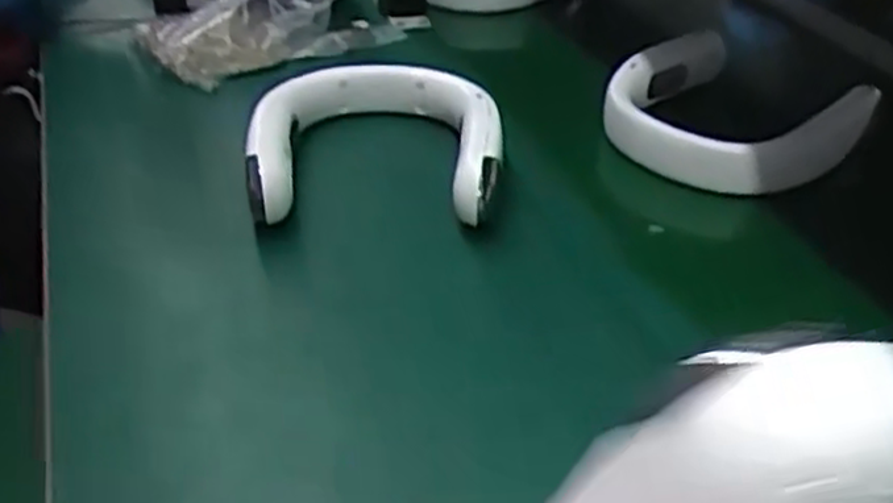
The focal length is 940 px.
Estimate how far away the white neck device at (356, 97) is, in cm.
71.3
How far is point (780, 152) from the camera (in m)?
0.782
